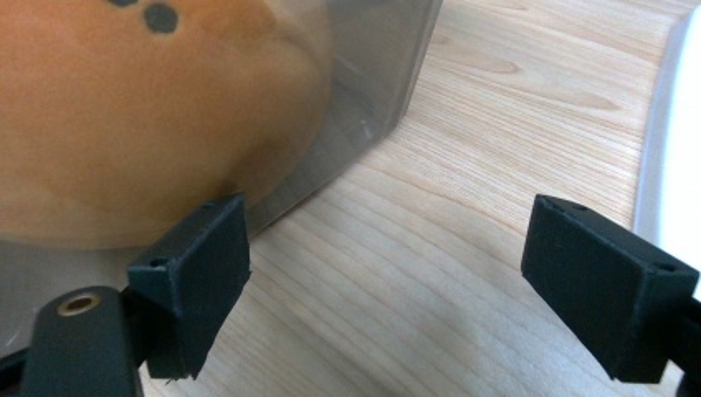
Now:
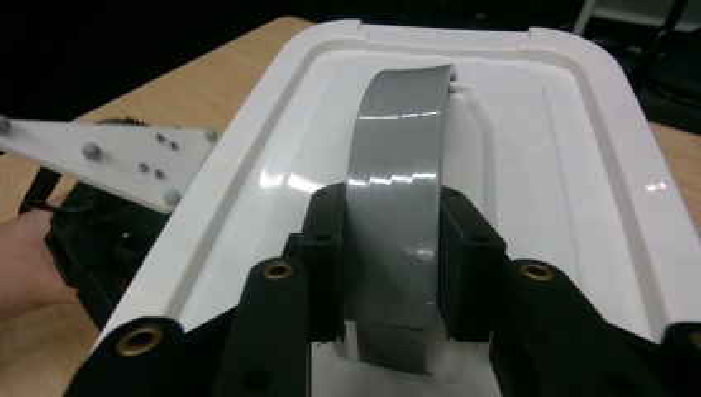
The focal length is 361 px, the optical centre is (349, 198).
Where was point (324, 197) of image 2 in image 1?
moved
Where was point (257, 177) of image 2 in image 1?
out of view
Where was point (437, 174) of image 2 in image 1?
out of view
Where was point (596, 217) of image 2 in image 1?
out of view
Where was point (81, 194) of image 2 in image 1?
moved
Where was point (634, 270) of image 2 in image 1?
out of view
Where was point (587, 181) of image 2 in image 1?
out of view
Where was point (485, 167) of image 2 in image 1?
out of view
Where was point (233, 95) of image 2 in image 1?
out of view
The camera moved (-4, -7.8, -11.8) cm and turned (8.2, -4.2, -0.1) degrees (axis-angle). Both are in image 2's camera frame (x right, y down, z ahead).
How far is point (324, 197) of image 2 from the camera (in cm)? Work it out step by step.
Same point in image 1: it moved, so can't triangulate
Depth by eye ≈ 9.5 cm
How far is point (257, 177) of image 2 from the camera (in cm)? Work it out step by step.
Same point in image 1: out of view, so can't triangulate
Depth by eye ≈ 17.6 cm
